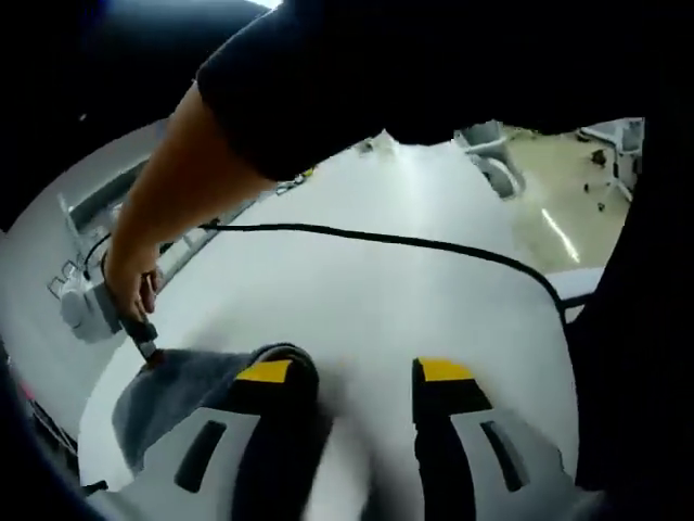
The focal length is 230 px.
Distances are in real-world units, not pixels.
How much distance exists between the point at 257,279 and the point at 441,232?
275 millimetres

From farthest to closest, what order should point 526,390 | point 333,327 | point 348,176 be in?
1. point 348,176
2. point 333,327
3. point 526,390

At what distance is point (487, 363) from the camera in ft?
0.34

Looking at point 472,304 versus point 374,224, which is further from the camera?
point 374,224

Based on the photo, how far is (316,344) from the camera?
0.592 ft

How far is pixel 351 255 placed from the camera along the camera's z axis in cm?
27.2

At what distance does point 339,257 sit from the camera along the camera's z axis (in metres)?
0.28

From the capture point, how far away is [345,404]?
125 mm

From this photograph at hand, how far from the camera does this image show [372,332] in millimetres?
166

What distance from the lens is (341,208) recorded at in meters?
0.43

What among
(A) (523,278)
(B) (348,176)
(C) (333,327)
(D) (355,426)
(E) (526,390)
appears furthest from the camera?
(B) (348,176)

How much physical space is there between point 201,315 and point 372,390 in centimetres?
35.2

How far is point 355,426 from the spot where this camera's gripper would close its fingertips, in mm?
49

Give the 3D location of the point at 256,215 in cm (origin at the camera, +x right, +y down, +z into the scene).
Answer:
(-39.2, -18.4, 88.7)

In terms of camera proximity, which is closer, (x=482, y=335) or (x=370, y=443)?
(x=370, y=443)

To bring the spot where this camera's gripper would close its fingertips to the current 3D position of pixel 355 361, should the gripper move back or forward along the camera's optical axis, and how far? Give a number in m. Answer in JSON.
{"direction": "forward", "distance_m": 0.026}

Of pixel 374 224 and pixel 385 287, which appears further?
pixel 374 224

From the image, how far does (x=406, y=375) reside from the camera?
0.13 m

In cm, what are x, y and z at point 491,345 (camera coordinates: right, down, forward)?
(8.4, 5.1, 11.2)

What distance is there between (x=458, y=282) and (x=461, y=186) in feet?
0.63

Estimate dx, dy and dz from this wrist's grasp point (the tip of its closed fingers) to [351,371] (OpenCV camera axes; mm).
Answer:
(3, 26, 20)

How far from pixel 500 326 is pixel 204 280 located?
0.62 metres

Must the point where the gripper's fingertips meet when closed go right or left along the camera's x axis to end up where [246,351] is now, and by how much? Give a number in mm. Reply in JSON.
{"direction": "left", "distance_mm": 105}

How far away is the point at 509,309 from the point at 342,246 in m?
0.22

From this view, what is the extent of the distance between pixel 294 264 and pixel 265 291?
0.06 metres

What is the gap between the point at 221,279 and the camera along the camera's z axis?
0.44 meters

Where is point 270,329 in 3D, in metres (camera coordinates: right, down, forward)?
(-0.084, 0.072, 0.222)
